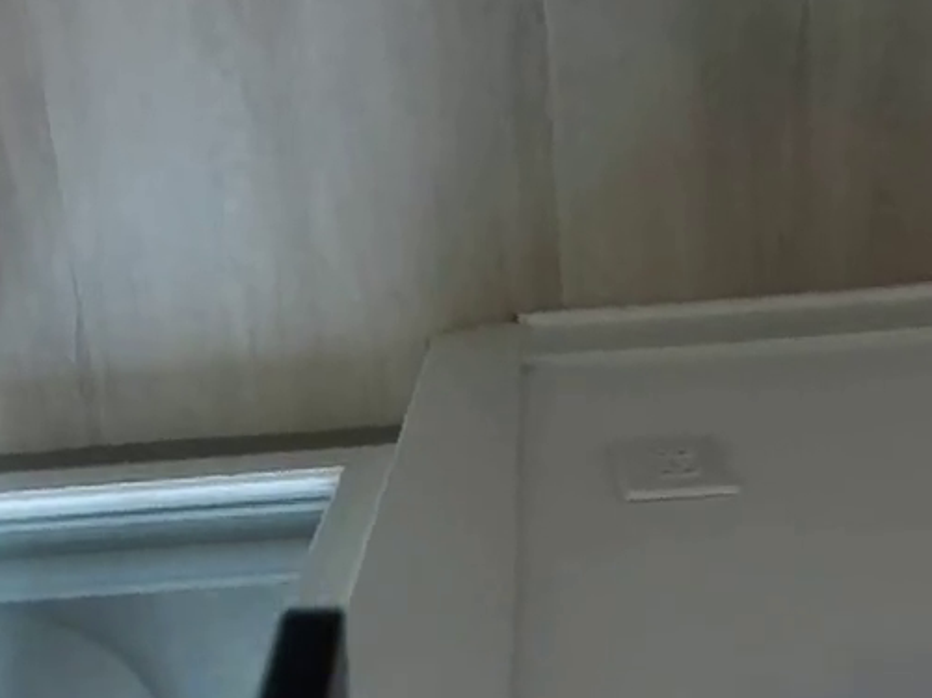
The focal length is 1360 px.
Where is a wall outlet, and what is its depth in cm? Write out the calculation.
Pixel: (674, 468)
Edge pixels: (612, 471), (729, 464)
Apparent size = sqrt((729 - 612)**2 + (471 - 464)**2) = 117 px
Actual size ~ 7.2 cm
Depth = focal length * actual size / apparent size = 1360 * 7.2 / 117 = 83.7 cm
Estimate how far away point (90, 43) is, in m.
1.197
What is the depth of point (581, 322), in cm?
121.7
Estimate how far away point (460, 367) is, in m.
1.115
